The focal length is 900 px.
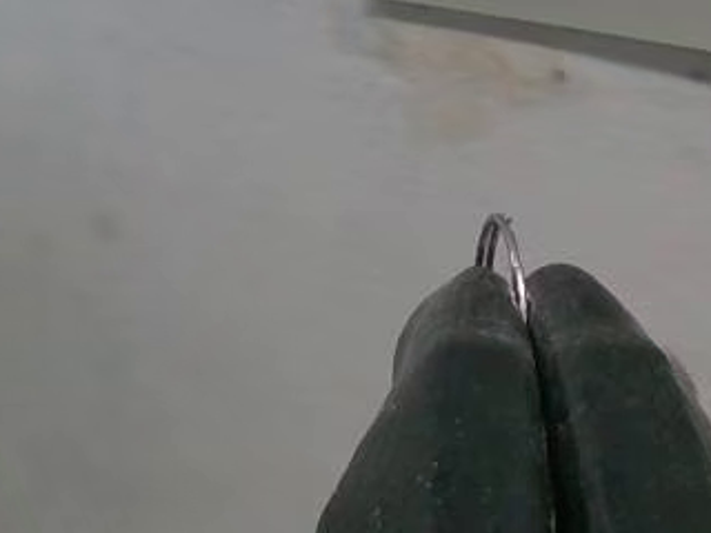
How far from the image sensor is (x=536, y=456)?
0.065 meters

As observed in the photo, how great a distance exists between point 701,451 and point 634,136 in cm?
27.5

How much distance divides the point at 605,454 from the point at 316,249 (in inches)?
14.75

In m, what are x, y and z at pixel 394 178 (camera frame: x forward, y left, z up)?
(0.392, -0.018, 0.038)

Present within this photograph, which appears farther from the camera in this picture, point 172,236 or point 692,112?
point 172,236

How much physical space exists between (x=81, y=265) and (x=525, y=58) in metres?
0.332

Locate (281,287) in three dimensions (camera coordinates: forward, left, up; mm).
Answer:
(458, 37, -11)

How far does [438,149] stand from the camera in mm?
374

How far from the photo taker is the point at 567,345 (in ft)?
0.245

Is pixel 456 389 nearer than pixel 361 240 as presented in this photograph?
Yes

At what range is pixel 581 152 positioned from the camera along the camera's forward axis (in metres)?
0.335

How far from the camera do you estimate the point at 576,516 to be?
0.199 feet

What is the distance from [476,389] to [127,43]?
1.460 feet

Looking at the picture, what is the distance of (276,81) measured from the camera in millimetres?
419

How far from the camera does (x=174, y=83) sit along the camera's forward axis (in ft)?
1.516

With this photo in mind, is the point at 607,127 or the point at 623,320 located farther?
the point at 607,127

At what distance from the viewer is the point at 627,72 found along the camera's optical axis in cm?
31.4

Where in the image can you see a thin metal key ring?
(498,240)
